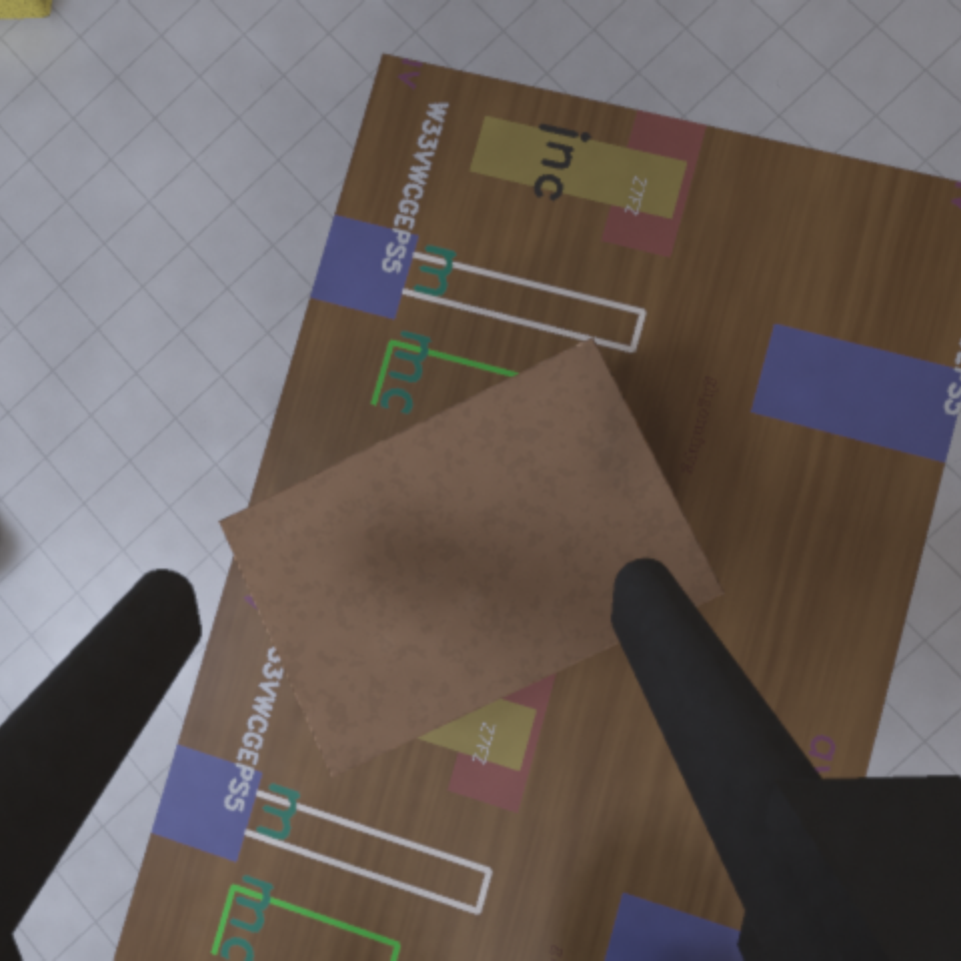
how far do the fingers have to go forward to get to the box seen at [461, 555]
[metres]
0.040 metres
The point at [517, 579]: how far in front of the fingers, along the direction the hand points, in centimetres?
3.6 centimetres
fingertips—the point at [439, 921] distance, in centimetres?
16.4 centimetres
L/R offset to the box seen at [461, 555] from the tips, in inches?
0.6 inches to the right
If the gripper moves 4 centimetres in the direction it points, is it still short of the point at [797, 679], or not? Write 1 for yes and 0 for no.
1
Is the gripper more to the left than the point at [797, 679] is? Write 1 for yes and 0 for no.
1
